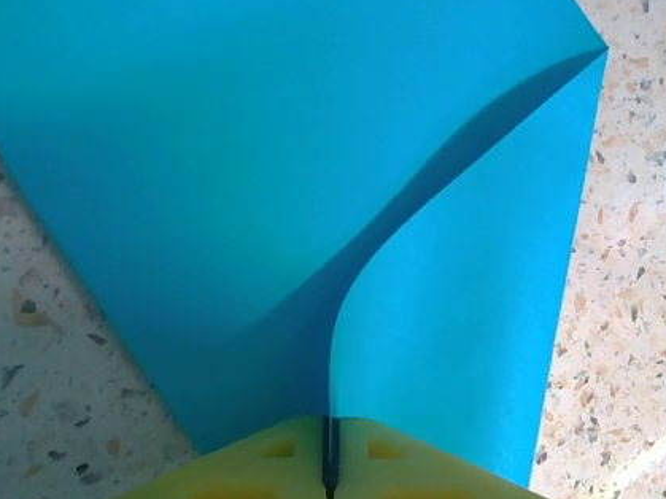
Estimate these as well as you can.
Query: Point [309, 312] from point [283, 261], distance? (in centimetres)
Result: 0.9 centimetres.
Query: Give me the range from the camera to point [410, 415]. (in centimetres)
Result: 10.4 centimetres.
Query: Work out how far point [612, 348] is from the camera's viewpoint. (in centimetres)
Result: 12.4 centimetres.
